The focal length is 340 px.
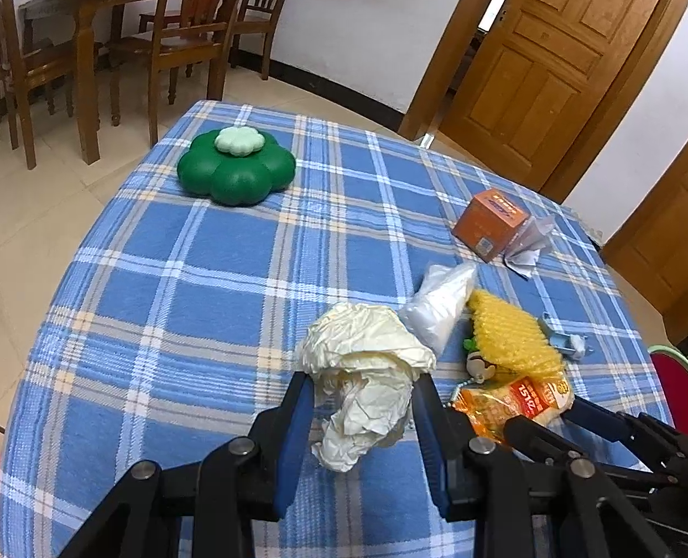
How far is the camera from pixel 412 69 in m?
1.558

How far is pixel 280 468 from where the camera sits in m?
0.068

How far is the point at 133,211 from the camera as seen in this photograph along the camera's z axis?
0.694 ft

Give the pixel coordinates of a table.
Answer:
(94,29)

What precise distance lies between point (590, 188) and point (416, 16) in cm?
127.7

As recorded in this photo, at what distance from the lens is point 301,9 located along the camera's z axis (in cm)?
157.5

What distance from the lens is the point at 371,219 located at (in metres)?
0.276

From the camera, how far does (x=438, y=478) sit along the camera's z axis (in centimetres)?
6.7

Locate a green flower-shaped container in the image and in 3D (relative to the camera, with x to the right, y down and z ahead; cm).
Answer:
(235, 167), at (-7.9, -8.1, 23.1)

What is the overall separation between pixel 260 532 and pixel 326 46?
216.9 centimetres

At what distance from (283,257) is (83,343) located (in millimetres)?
139

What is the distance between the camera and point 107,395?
0.434ft

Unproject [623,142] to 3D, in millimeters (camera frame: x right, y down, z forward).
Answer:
(1346, -697, 1145)

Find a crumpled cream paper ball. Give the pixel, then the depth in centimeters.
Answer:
[368,377], 10.7 centimeters

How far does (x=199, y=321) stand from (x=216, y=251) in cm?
5.4

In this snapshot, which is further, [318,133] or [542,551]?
[318,133]

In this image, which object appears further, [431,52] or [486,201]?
[431,52]

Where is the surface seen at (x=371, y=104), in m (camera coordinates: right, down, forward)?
(0.145, -1.020, 1.792)

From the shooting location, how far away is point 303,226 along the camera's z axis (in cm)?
24.7

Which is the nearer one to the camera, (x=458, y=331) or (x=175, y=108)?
(x=458, y=331)
